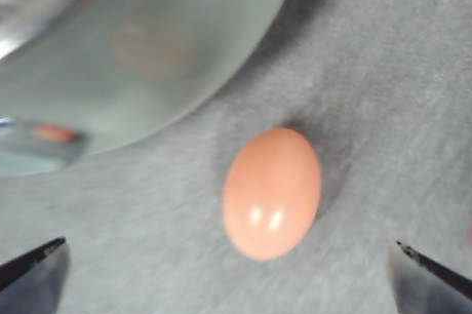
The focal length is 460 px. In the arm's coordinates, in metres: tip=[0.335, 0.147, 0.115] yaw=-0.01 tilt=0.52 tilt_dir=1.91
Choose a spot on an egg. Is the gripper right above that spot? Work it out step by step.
Egg: pixel (272, 193)
Going straight down, the gripper lands at: (265, 238)
Gap right in the image ≈ 0.003 m
Gap up in the image ≈ 0.019 m
Image right, in the arm's axes = (cos(yaw), sin(yaw)) = (cos(-0.01), sin(-0.01)) = (1.000, -0.010)
Image up, in the arm's axes = (-sin(yaw), cos(yaw)) = (0.010, 1.000)
Move = gap right × image right + gap up × image up = 0.003 × (1.000, -0.010) + 0.019 × (0.010, 1.000) = (0.003, 0.019) m
New position = tip + move = (0.335, 0.147) + (0.003, 0.019) = (0.338, 0.166) m
Distance to move = √(0.003² + 0.019²) = 0.019 m
Lined up (within 0.02 m)? 0.019 < 0.02, so yes
